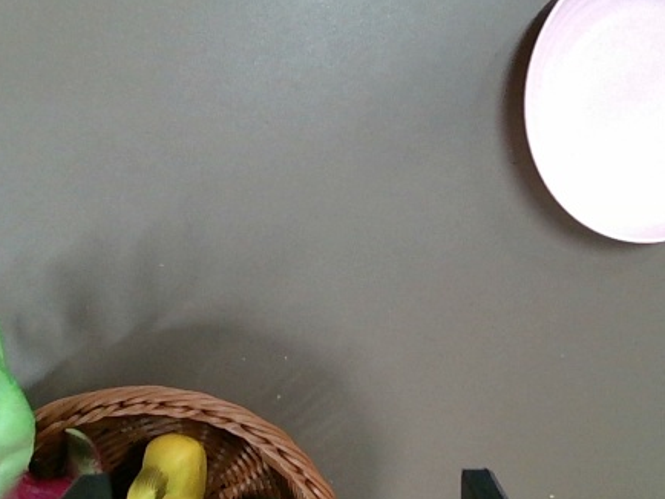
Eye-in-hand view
The camera is separated from the surface at column 29, row 34 by 35.1 centimetres.
The camera is separated from the surface at column 164, row 389 by 33.6 centimetres.
The camera is separated from the surface at column 321, row 26 by 37.8 centimetres.
